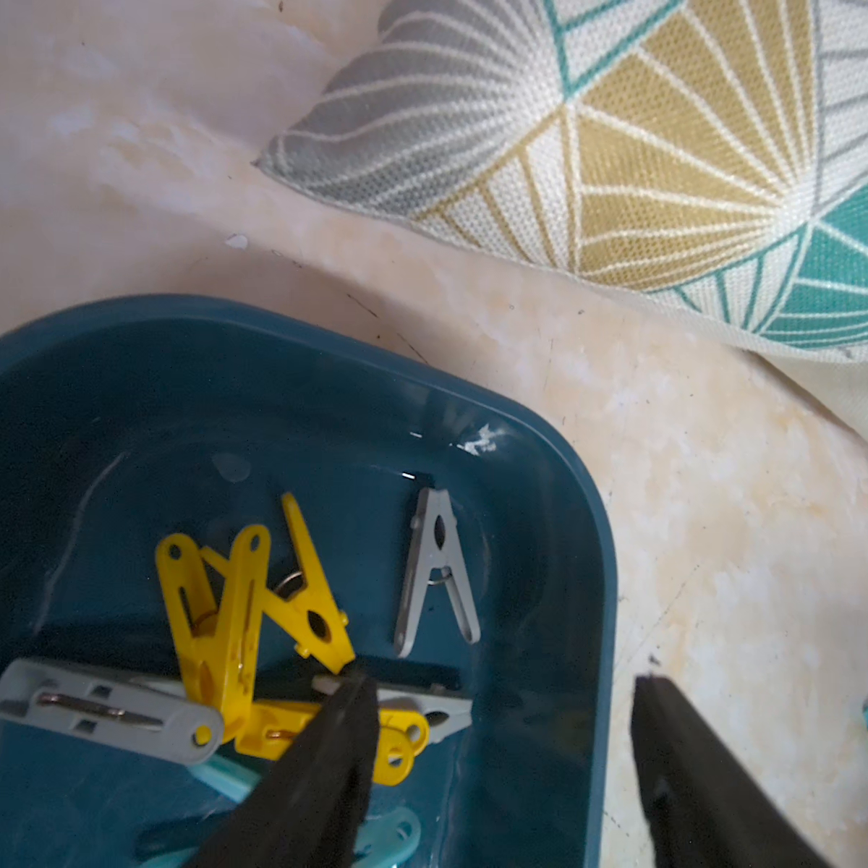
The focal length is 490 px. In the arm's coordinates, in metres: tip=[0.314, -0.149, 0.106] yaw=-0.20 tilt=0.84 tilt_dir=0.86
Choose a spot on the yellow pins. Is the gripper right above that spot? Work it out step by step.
Yellow pins: pixel (244, 602)
Where the gripper would land: (378, 638)
Gap right in the image ≈ -0.045 m
Gap up in the image ≈ 0.014 m
Image right, in the arm's axes = (cos(yaw), sin(yaw)) = (cos(-0.20), sin(-0.20)) = (0.980, -0.199)
Image up, in the arm's axes = (-sin(yaw), cos(yaw)) = (0.199, 0.980)
Move = gap right × image right + gap up × image up = -0.045 × (0.980, -0.199) + 0.014 × (0.199, 0.980) = (-0.041, 0.023) m
Goal = tip + move = (0.314, -0.149) + (-0.041, 0.023) = (0.273, -0.126) m
Distance to move = √((-0.041)² + 0.023²) = 0.047 m
Lined up (within 0.02 m)? 0.047 ≥ 0.02, so no
